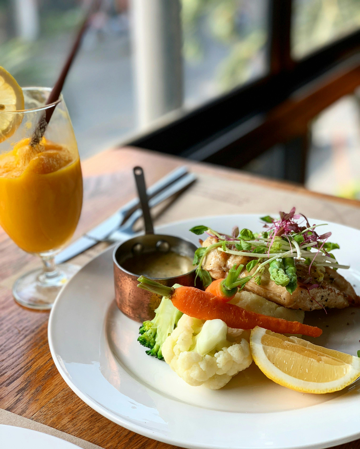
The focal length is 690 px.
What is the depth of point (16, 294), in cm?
53.9
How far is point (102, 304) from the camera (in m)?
0.51
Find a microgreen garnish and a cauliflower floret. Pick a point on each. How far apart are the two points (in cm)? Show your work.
Microgreen garnish: pixel (275, 249), depth ≈ 48.7 cm
Cauliflower floret: pixel (206, 352), depth ≈ 43.4 cm
Gap across the image ≈ 8.1 cm
Depth gap = 48.7 - 43.4 = 5.3 cm
Total distance = √(gap across the image² + depth gap²) = √(8.1² + 5.3²) = 9.7 cm
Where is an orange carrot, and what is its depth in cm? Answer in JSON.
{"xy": [233, 313], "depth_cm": 45.0}
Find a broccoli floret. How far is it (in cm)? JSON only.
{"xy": [159, 328], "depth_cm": 46.6}
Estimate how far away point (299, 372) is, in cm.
42.3
